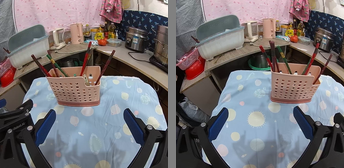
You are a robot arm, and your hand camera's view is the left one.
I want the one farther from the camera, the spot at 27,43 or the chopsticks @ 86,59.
I'd go with the spot at 27,43.
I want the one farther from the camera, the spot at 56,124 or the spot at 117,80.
I'd go with the spot at 117,80.
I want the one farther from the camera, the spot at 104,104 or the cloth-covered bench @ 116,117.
I'd go with the spot at 104,104.
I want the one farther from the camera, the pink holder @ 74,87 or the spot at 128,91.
I'd go with the spot at 128,91.
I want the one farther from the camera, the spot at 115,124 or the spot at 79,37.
I'd go with the spot at 79,37.
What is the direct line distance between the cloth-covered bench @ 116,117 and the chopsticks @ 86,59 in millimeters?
My estimate is 234 millimetres.
